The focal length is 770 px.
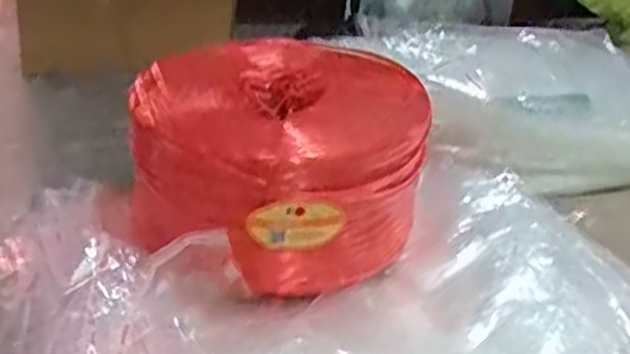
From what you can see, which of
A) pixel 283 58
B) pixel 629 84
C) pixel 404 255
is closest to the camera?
pixel 404 255

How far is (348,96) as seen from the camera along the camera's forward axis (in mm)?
642

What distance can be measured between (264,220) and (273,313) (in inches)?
2.75

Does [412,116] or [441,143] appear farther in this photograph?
[441,143]

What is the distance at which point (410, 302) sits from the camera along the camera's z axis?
606 mm

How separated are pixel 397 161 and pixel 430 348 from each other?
0.15 metres

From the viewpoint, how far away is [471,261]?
64.3cm

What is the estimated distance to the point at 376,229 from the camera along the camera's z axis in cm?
61.8

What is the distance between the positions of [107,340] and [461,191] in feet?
1.22

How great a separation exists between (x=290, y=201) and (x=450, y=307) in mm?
149

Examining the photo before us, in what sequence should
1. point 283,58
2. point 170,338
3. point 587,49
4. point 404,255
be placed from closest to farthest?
point 170,338 < point 404,255 < point 283,58 < point 587,49

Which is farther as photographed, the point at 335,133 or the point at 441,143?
the point at 441,143

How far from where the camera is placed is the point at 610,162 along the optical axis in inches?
32.66

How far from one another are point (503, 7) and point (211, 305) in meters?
2.42

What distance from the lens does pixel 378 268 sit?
641mm

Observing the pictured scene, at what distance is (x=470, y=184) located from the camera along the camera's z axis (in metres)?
0.74

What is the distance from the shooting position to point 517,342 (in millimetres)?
560

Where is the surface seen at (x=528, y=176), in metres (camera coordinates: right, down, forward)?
(0.214, -0.001, 0.788)

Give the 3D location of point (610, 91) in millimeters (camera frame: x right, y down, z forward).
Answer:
(359, -105, 959)

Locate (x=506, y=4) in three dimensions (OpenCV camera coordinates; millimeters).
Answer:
(674, -608, 2751)

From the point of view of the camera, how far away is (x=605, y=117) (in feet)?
2.90

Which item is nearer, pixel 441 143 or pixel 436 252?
pixel 436 252

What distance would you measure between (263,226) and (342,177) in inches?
2.79
